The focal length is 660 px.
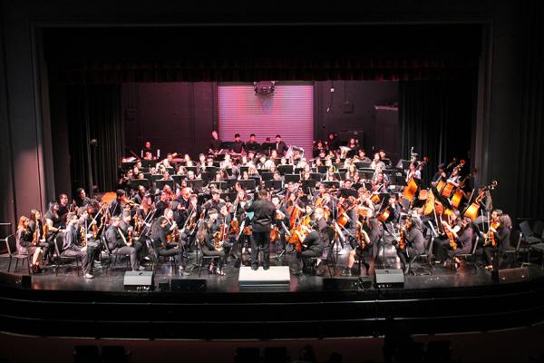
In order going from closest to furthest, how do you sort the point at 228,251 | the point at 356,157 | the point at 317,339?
the point at 317,339 < the point at 228,251 < the point at 356,157

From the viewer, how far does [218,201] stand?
12.3m

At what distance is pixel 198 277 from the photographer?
440 inches

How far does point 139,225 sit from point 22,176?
3.47 meters

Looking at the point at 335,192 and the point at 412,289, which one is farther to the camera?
the point at 335,192

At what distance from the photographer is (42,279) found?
1112 cm

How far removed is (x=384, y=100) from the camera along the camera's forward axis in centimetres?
2194

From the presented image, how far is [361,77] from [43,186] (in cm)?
729

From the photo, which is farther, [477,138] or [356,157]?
[356,157]

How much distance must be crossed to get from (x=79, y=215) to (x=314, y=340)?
4916 millimetres

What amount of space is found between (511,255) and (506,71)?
394 cm

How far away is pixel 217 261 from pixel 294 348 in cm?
259

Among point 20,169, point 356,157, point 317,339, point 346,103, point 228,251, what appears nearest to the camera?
point 317,339

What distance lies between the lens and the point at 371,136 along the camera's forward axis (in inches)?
871

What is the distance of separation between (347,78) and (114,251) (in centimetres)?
663

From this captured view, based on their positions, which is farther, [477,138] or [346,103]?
[346,103]

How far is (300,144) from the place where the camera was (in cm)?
2270

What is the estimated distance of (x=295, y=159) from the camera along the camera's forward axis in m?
16.9

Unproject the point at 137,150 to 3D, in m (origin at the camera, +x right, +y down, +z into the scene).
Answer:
(-4.45, -1.03, 21.83)

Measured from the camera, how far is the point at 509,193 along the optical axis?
13.9 m

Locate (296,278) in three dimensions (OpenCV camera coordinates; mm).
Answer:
(401, 1613, 11031)

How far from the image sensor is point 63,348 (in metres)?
9.65

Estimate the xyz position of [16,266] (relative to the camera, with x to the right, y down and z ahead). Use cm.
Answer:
(-457, 152, 1184)
